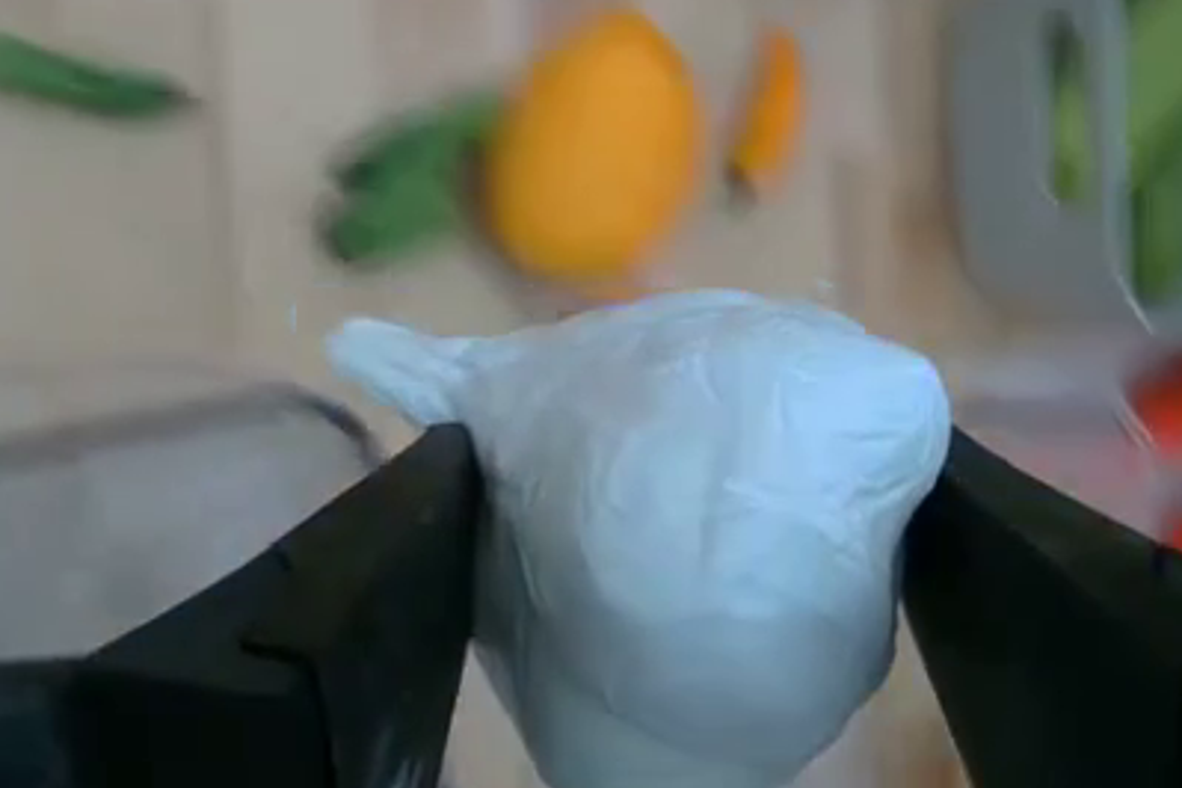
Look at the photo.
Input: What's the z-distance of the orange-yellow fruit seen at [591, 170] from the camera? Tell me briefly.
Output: It's 255 millimetres away.
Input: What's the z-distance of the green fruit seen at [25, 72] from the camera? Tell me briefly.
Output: It's 249 millimetres away.
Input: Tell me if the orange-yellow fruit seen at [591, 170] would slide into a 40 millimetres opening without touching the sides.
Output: No.
